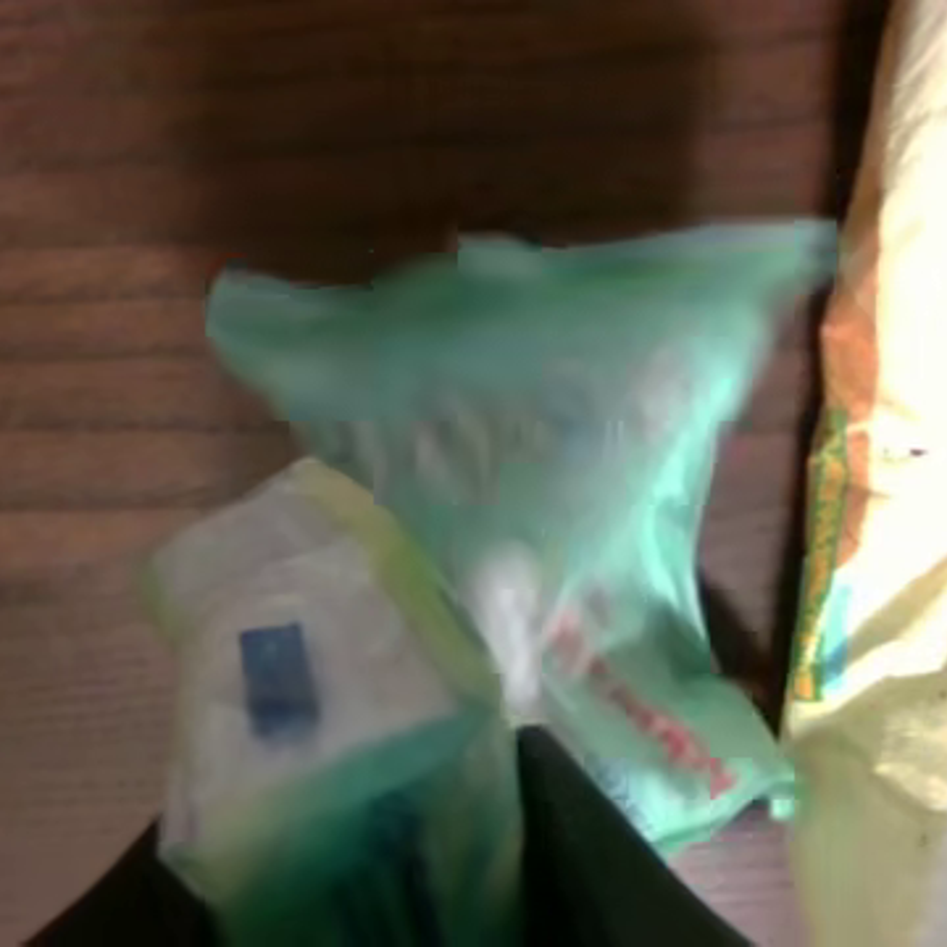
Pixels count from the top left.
Projected onto the approach axis, the distance from the fingertips to the green packet seen at (587, 419) comes to 5 cm.
For a straight-on approach to the green packet seen at (587, 419), shift the end effector 3 cm right and 2 cm up.
